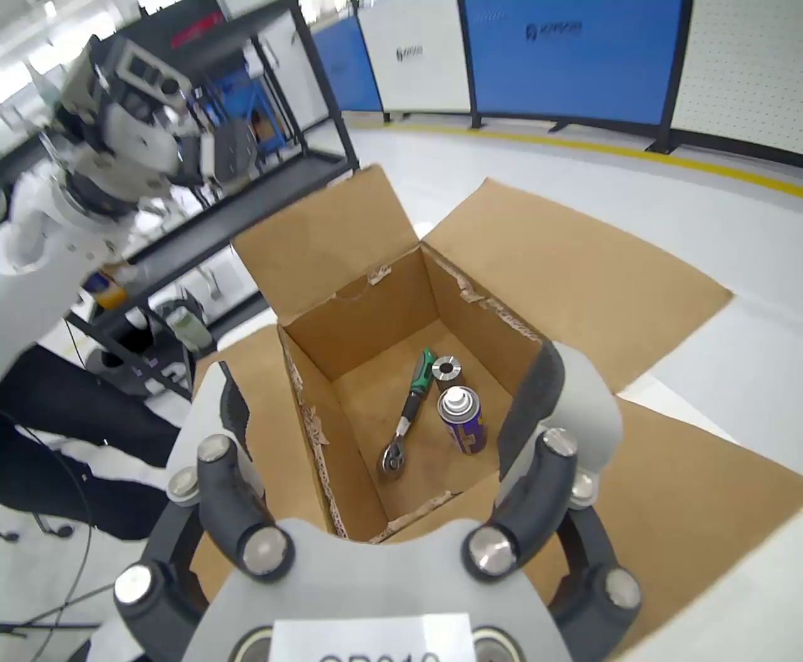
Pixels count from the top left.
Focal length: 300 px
The can at (458, 403) is approximately 36 mm in width.
Straight-line distance, the box at (514, 269) to the can at (458, 403): 152 mm.
